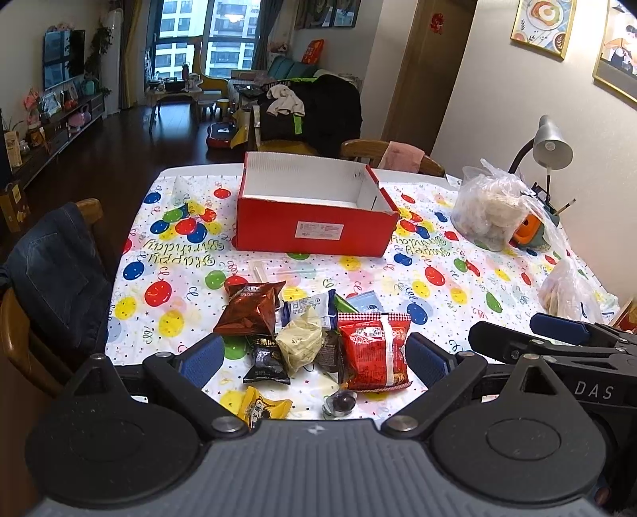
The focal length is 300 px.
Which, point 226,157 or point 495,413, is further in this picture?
point 226,157

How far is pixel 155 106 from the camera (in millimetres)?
2716

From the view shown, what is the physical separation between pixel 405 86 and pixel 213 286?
2.52 m

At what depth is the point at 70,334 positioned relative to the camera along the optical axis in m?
0.42

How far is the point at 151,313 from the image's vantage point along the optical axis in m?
0.39

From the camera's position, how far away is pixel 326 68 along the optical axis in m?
2.63

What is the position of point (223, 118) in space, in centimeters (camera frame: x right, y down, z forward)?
(-121.4, -193.0, 345.4)

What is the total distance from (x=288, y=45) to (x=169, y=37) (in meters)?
2.02

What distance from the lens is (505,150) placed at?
3.408ft

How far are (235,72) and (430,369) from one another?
5007 millimetres

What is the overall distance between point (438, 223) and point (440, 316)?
0.34 meters

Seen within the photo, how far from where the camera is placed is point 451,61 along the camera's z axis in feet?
6.85

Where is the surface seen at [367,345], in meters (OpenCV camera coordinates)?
(0.065, 0.101, 0.359)

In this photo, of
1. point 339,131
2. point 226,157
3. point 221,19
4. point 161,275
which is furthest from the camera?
point 221,19

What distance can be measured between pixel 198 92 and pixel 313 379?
142.26 inches

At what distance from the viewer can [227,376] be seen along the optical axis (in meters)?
0.34

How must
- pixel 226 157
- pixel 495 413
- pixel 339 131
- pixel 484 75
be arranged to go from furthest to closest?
pixel 226 157
pixel 339 131
pixel 484 75
pixel 495 413

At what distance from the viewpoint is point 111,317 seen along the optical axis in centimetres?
36.3

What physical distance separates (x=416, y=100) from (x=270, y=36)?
120.54 inches

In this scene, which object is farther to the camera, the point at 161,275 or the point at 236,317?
the point at 161,275

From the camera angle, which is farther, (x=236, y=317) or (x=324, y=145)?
(x=324, y=145)

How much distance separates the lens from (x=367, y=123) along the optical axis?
92.54 inches

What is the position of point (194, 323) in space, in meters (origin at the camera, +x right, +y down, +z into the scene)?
(-0.171, 0.083, 0.391)
